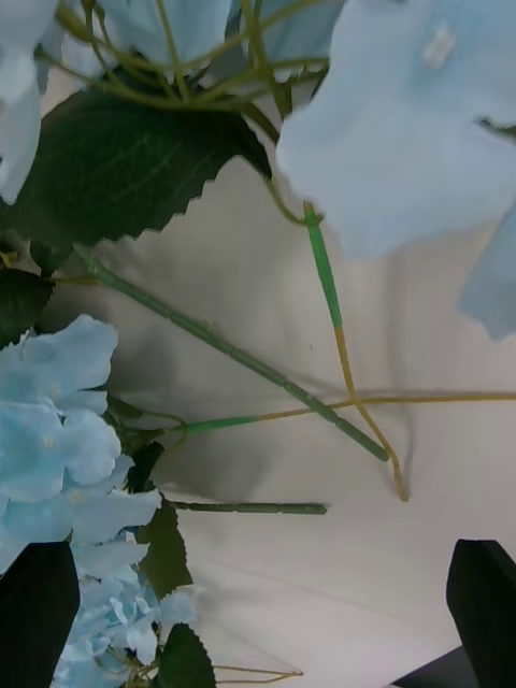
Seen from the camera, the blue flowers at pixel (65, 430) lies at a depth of 159 mm.
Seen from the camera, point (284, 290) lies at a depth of 189 mm.
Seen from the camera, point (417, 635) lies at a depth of 374 mm.
